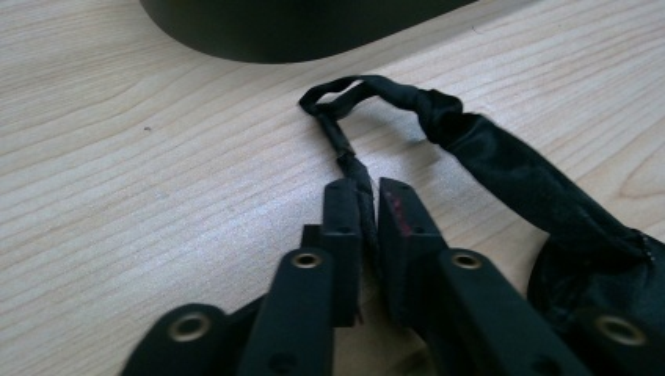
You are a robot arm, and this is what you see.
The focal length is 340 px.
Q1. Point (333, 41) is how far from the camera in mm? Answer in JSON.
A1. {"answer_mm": 138}

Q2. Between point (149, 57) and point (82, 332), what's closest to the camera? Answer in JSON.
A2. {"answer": "point (82, 332)"}

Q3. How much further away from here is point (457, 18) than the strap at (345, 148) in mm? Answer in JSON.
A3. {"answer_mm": 32}

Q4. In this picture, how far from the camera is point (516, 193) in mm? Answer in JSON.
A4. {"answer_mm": 91}

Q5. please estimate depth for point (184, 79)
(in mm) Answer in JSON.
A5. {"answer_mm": 141}

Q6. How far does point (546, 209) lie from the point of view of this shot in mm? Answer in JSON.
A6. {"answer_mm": 87}

